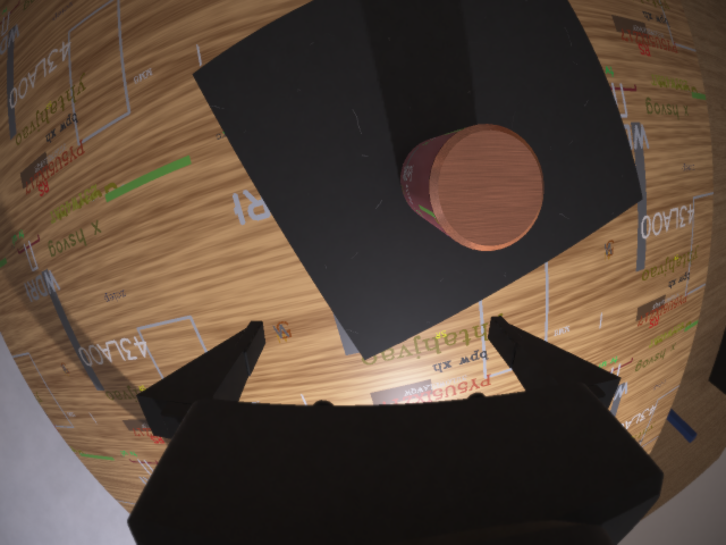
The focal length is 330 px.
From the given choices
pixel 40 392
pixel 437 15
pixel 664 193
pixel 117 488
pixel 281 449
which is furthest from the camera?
pixel 117 488

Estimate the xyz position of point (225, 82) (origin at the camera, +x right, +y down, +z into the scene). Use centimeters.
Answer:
(-12.1, -16.7, 23.6)

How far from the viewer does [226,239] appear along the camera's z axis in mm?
281

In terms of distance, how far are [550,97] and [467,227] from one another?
0.669 ft

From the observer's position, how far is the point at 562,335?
0.331 m

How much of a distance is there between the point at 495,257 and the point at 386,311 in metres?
0.118

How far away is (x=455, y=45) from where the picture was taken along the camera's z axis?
0.766ft

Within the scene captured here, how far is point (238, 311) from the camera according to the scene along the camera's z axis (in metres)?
0.304

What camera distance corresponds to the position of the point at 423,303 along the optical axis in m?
0.309

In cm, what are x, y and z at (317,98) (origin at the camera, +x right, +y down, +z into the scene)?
(-3.9, -14.7, 24.6)

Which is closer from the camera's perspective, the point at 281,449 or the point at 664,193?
the point at 281,449

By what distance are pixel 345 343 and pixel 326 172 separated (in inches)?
6.49

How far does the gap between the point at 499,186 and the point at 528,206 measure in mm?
22

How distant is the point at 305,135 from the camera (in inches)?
10.08

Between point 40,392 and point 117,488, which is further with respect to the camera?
point 117,488

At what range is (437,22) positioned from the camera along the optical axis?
22.6 centimetres

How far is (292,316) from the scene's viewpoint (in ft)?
1.009
